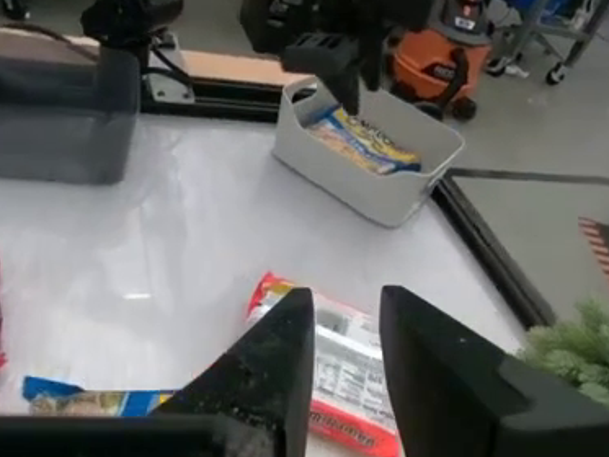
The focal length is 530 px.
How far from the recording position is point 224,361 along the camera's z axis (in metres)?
0.072

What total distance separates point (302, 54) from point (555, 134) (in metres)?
3.072

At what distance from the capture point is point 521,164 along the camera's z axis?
2.676 m

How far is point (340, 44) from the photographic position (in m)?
0.428

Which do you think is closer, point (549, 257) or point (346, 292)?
point (346, 292)

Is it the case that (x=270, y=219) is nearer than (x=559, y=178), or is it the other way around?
(x=270, y=219)

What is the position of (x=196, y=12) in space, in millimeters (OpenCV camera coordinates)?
(-605, -1212, 2905)

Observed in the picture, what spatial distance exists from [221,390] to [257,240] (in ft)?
1.468

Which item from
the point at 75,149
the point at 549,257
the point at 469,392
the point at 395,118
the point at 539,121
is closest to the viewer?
the point at 469,392

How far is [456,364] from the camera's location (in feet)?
0.233

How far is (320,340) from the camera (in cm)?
40.1

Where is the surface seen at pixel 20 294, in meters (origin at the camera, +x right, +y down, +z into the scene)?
(-0.213, 0.050, 0.389)

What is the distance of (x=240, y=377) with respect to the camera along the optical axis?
67 mm

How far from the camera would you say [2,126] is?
0.432 meters

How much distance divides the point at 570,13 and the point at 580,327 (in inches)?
153.57

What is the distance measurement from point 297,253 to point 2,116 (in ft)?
0.932

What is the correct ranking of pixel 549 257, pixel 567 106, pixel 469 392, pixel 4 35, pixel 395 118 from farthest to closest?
pixel 567 106, pixel 549 257, pixel 395 118, pixel 4 35, pixel 469 392

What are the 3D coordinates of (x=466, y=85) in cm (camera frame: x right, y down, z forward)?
(83.8, -74.3, 273.8)

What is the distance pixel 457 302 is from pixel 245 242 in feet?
0.715

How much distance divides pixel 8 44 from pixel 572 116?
3557 mm

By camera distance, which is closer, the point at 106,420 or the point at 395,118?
the point at 106,420

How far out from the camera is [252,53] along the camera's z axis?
275.1 centimetres

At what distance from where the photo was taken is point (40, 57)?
51.8cm
